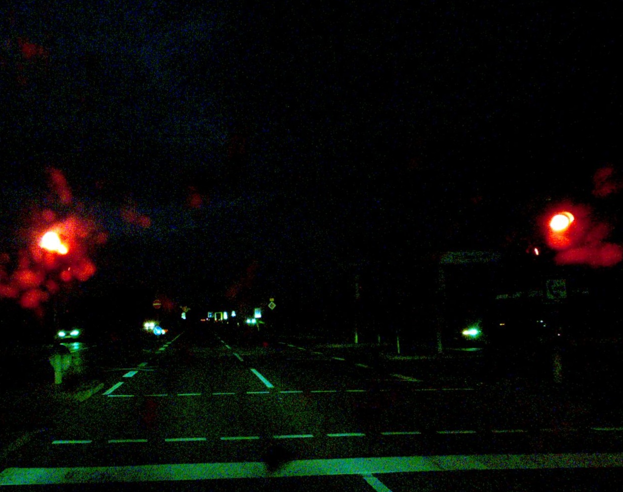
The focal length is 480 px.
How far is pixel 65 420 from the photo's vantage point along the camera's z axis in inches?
254

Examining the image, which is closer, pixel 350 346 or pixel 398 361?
pixel 398 361

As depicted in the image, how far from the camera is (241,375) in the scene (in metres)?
12.7

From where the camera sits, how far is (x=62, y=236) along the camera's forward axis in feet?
32.5

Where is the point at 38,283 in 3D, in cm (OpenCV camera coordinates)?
(-597, 72, 974)

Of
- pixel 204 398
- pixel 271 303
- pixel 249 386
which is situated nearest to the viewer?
pixel 204 398

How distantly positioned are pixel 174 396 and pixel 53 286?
375cm

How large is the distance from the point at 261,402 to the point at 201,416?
4.93ft

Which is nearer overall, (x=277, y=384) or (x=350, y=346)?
(x=277, y=384)

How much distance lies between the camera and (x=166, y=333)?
37.1 m

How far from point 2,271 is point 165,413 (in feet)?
102

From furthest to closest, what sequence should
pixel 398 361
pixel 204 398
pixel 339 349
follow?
pixel 339 349, pixel 398 361, pixel 204 398

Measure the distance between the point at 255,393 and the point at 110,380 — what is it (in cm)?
450

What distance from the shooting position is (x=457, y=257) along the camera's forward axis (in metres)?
19.6

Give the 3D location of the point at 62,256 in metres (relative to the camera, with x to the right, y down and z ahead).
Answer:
(-5.57, 0.14, 10.13)

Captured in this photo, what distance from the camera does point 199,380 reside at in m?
11.4

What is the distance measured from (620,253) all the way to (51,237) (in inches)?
483

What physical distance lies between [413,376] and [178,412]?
7.41 m

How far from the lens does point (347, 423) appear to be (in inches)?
272

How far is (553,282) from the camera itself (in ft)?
38.1

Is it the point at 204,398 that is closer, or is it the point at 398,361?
the point at 204,398

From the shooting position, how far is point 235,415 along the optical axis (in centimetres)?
728

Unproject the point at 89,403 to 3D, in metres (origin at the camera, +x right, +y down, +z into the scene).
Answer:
(-3.95, 2.79, 7.88)
